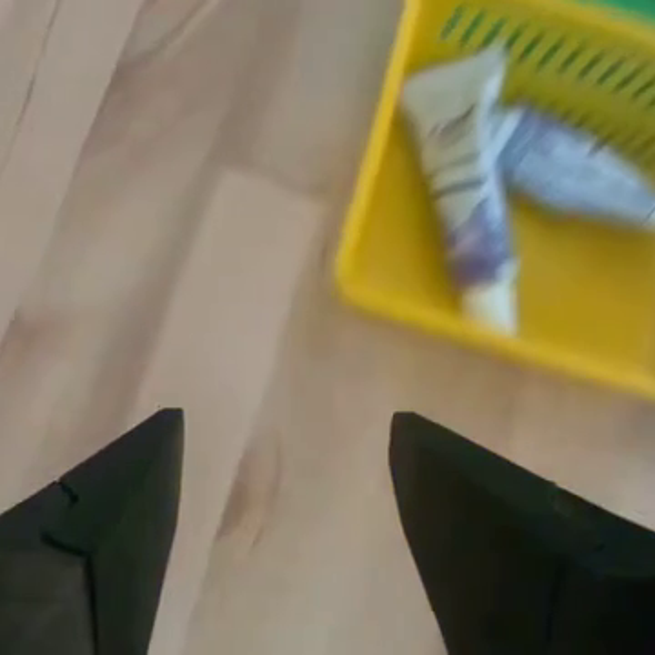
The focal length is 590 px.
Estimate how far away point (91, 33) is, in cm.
22.7
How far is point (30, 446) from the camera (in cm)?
20.2
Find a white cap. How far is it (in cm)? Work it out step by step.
Position in the image: (488, 299)
Edges: (464, 307), (515, 307)
Size in the image = 515 - 464 = 51 px
Physical size ≈ 1.7 cm
Depth = focal length · physical size / size in the image = 590 · 1.7 / 51 = 19.7 cm
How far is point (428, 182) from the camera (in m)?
0.228
